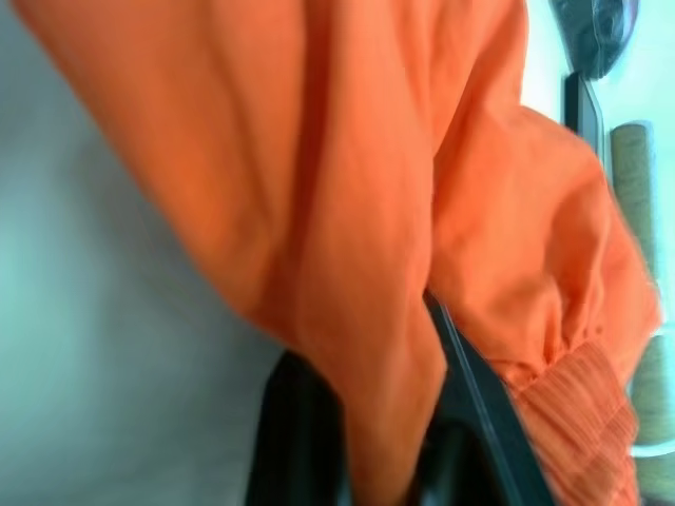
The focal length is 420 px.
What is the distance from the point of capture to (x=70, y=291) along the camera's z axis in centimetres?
6.7

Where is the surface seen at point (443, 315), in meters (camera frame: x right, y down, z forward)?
(0.018, 0.010, 0.067)

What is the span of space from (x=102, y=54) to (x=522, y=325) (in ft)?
0.329

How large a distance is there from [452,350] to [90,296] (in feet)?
0.198

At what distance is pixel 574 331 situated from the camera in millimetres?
105

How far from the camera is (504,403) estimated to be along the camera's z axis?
6.2cm

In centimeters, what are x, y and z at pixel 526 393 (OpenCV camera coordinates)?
(4.4, 3.2, 9.3)

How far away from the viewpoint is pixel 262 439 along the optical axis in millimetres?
61

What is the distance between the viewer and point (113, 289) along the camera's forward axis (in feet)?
0.232

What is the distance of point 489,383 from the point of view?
6.4 cm

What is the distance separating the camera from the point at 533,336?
0.315 feet

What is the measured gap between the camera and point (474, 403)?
0.061 meters

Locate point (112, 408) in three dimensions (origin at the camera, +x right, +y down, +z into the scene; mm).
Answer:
(-38, 27, 70)

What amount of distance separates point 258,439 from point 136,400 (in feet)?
0.086

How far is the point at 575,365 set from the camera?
101 millimetres
